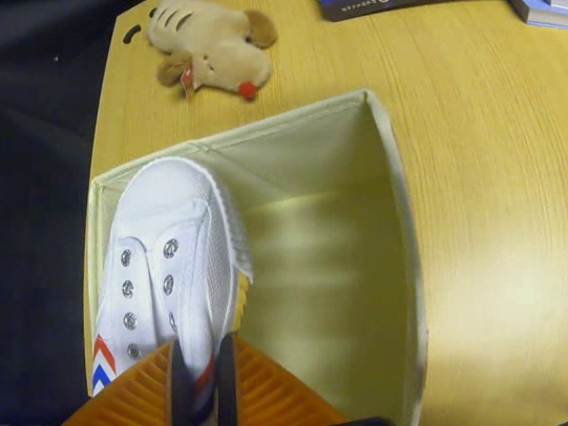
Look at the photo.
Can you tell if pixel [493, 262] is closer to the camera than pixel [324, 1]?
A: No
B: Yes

B

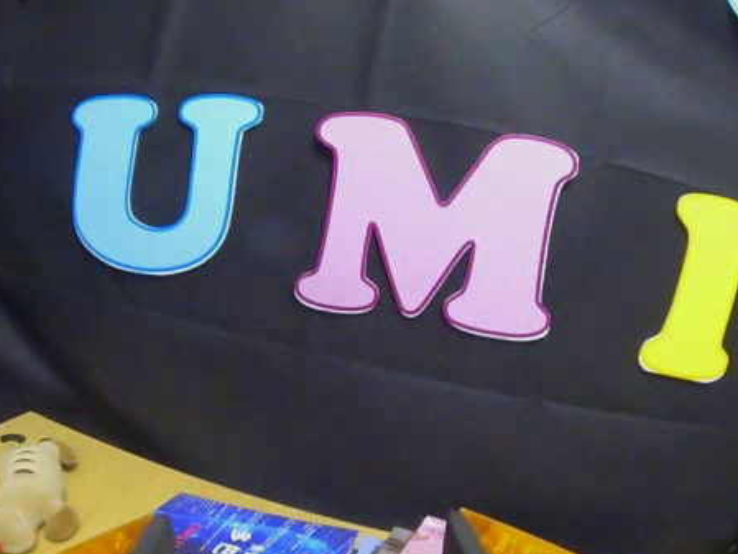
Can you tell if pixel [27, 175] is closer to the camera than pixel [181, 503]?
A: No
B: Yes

A

